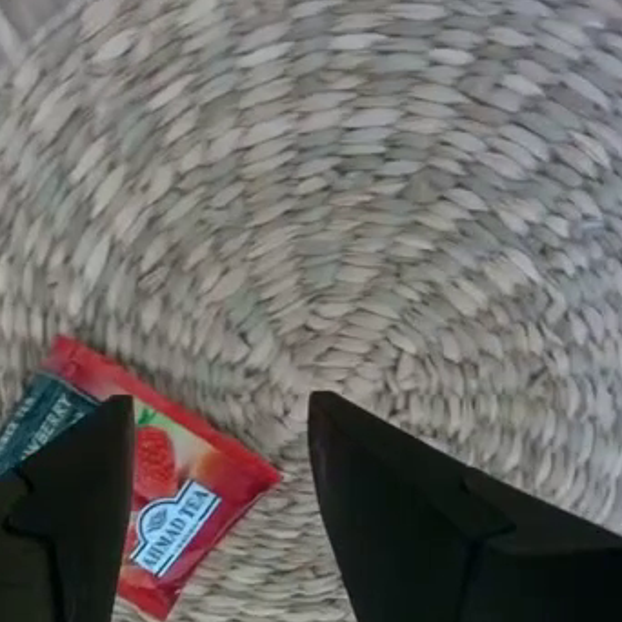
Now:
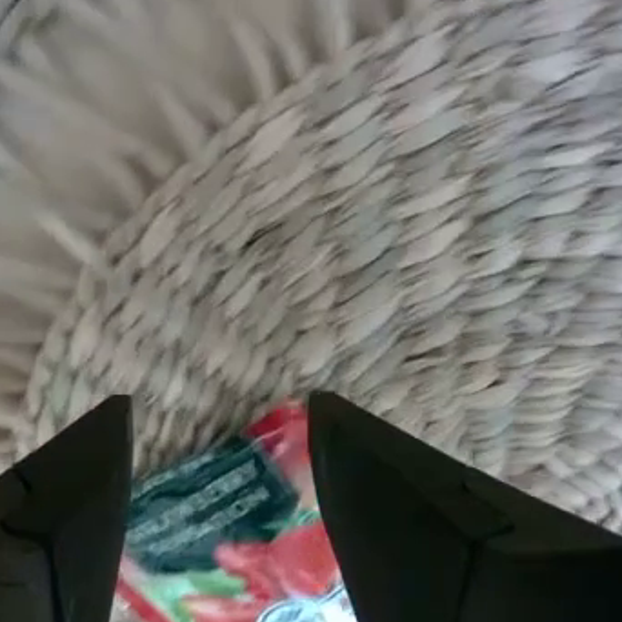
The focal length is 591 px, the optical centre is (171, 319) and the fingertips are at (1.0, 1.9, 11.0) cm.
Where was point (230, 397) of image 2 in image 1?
[31, 349]
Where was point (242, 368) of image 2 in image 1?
[26, 325]
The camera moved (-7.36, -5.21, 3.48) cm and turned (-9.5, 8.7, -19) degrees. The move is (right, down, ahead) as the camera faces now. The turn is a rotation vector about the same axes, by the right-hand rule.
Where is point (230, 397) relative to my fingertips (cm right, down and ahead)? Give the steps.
Match in image 1: (31, 349)
Lens distortion: small
With the camera's turn undone = (31, 349) rotated by (9.5, -8.7, 19) degrees = (-55, 186)
Parallax in x = -55 - 230 = -285 px
Pixels from centre = -55 - 171 = -226 px
Depth = (focal length · move right - pixels from centre · move ahead) / parallax = (591 · (-7.36) - (-226) · 3.48) / (-285) = (-4349.76 - (-786.48)) / (-285) = -3563.28 / (-285) = 12.5 cm
Right of the camera = (x - centre x) · depth / focal length = (230 - 171) · 12.5 / 591 = 1.2 cm
Down from the camera = (y - centre y) · depth / focal length = (397 - 319) · 12.5 / 591 = 1.6 cm
From the fingertips = (right, down, depth) - fingertips = (1.2, 1.6, 12.5) - (1.0, 1.9, 11.0) = (0.2, -0.3, 1.5) cm
If I closed now, would that point be between the fingertips? no
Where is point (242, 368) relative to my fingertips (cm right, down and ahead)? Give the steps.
Match in image 1: (26, 325)
Lens distortion: small
With the camera's turn undone = (26, 325) rotated by (9.5, -8.7, 19) degrees = (-53, 159)
Parallax in x = -53 - 242 = -295 px
Pixels from centre = -53 - 171 = -224 px
Depth = (focal length · move right - pixels from centre · move ahead) / parallax = (591 · (-7.36) - (-224) · 3.48) / (-295) = (-4349.76 - (-779.52)) / (-295) = -3570.24 / (-295) = 12.1 cm
Right of the camera = (x - centre x) · depth / focal length = (242 - 171) · 12.1 / 591 = 1.5 cm
Down from the camera = (y - centre y) · depth / focal length = (368 - 319) · 12.1 / 591 = 1.0 cm
From the fingertips = (right, down, depth) - fingertips = (1.5, 1.0, 12.1) - (1.0, 1.9, 11.0) = (0.5, -0.9, 1.1) cm
If I closed now, would that point be between the fingertips? maybe
